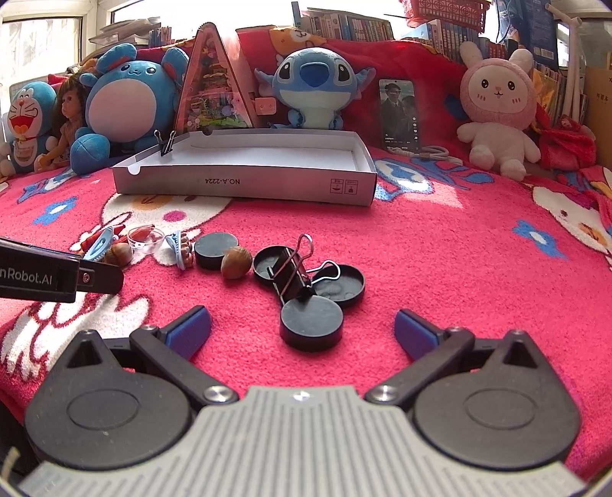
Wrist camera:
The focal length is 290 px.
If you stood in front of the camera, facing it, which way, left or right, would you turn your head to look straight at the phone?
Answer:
left
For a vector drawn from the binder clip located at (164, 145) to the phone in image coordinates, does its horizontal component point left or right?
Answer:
right
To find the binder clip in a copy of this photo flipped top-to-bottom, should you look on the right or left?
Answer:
left
